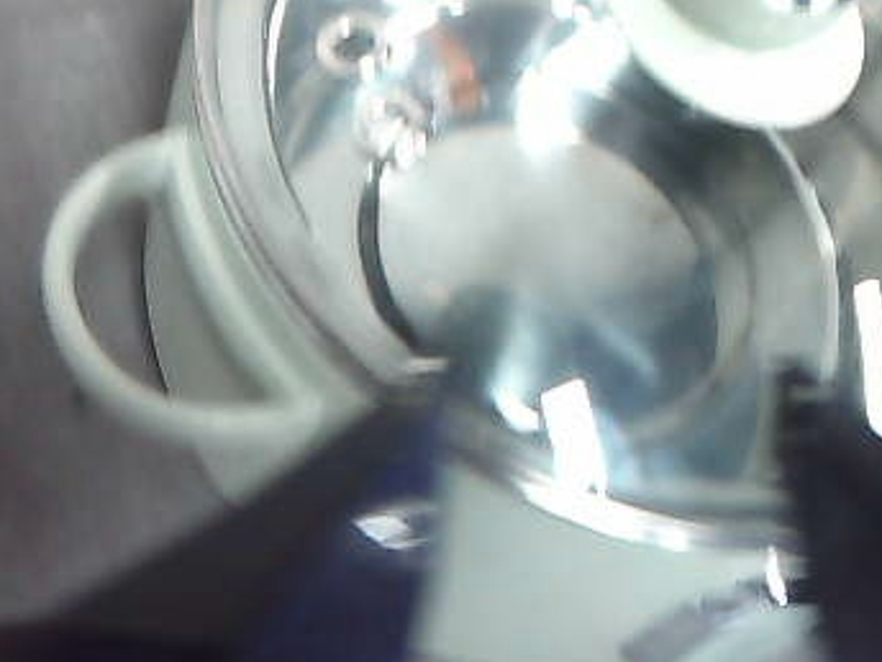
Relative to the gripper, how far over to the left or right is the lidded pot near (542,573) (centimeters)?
left by 1.5
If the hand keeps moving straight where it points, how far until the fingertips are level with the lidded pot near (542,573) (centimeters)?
9.6
